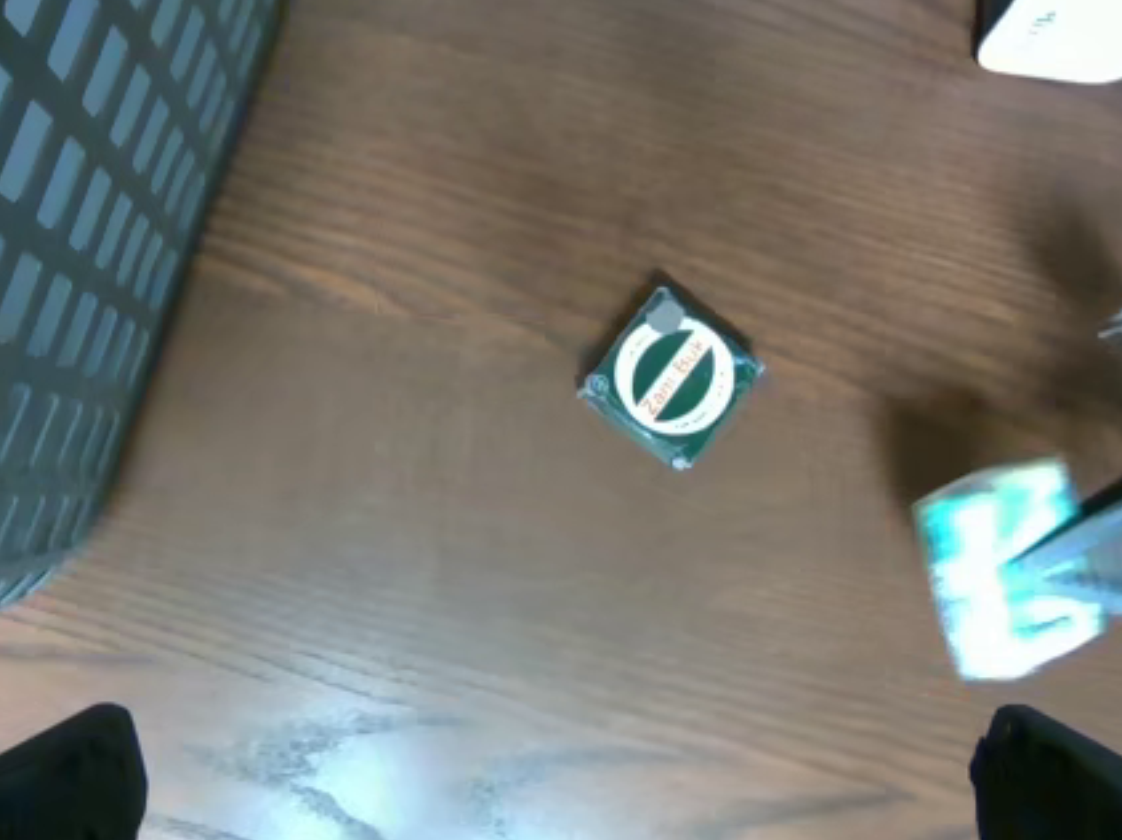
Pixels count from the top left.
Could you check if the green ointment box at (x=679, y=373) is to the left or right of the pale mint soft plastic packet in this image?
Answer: Left
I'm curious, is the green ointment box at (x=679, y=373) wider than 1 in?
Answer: Yes
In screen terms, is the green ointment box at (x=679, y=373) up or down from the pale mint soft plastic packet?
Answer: Up
